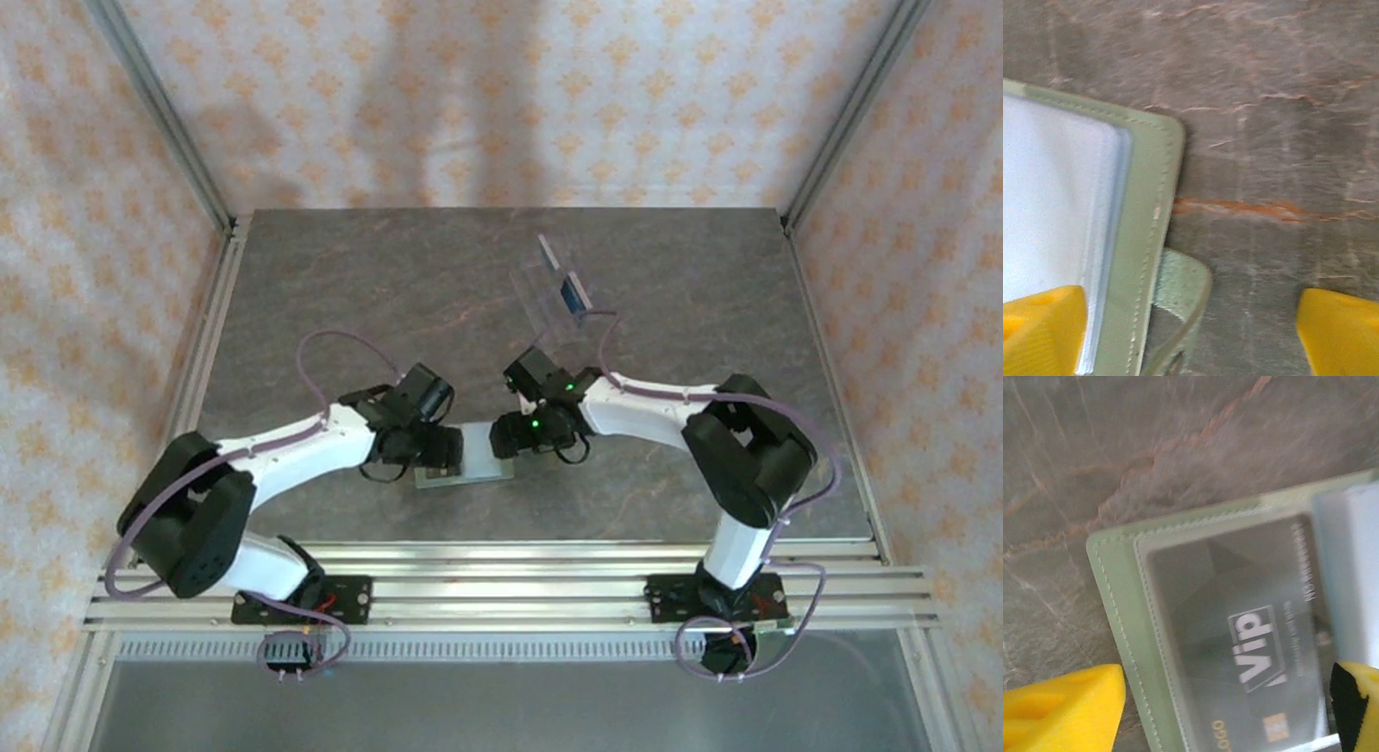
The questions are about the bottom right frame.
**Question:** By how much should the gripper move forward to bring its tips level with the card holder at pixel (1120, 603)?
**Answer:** 2.1 cm.

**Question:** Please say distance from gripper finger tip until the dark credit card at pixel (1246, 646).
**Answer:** 2.4 cm.

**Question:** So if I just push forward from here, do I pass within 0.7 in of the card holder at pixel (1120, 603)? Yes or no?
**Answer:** No.

